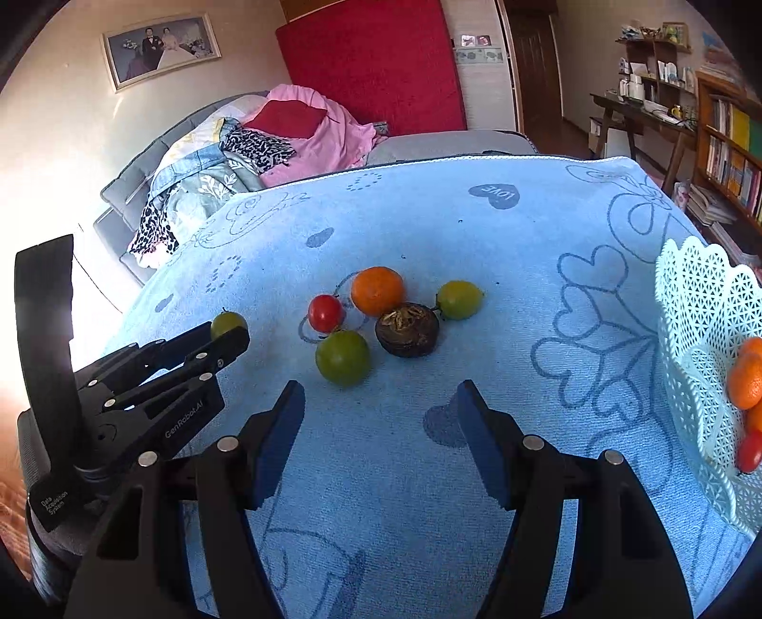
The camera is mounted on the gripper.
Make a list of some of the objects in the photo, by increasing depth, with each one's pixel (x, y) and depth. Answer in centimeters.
dark brown mushroom: [409, 330]; 18.0 cm
orange fruit: [375, 291]; 20.4 cm
red cherry tomato: [325, 313]; 20.9 cm
red pillow: [289, 118]; 142.9 cm
pink blanket: [339, 143]; 153.2 cm

